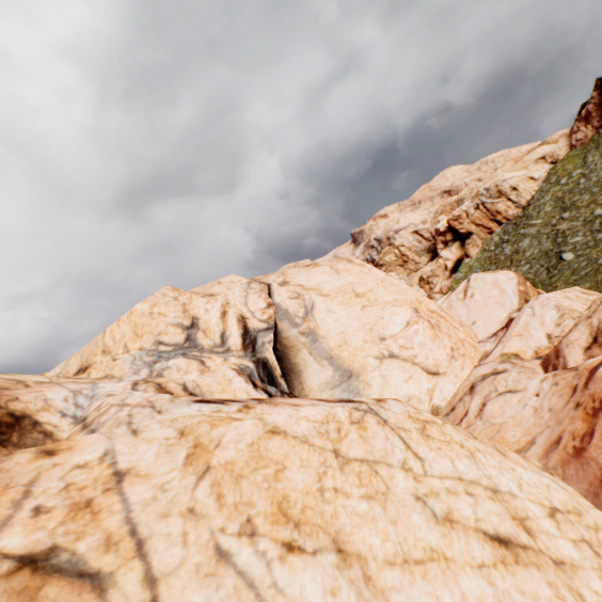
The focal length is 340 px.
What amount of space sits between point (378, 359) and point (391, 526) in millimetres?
7960

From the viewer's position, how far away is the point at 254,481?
4186 millimetres

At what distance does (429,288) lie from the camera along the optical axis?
2024 inches

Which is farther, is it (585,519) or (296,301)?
(296,301)

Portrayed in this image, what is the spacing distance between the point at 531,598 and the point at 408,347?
8.94m

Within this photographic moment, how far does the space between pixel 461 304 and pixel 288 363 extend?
10.1 m

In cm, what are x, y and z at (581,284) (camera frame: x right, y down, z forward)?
(2327, -130, 2854)

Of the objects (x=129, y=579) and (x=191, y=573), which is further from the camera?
(x=191, y=573)

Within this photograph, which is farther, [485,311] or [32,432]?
[485,311]

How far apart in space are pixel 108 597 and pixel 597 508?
7026 millimetres

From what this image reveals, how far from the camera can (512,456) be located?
6.54 meters

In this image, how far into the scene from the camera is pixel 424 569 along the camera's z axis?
12.7 ft

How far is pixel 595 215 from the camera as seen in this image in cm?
3277

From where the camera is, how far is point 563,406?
24.7 ft

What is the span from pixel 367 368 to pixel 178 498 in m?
8.82

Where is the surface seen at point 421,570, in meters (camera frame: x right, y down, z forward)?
(1.38, 3.10, 3.84)

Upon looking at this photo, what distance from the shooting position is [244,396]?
7949 mm

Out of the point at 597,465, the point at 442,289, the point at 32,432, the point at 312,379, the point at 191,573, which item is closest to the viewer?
the point at 191,573

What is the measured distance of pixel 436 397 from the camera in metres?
11.4

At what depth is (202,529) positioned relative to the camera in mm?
3410

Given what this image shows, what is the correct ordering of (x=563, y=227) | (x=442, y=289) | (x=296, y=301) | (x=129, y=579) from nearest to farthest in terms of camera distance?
1. (x=129, y=579)
2. (x=296, y=301)
3. (x=563, y=227)
4. (x=442, y=289)

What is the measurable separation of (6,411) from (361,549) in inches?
211

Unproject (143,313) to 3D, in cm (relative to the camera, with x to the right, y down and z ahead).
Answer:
(-461, 38, 997)
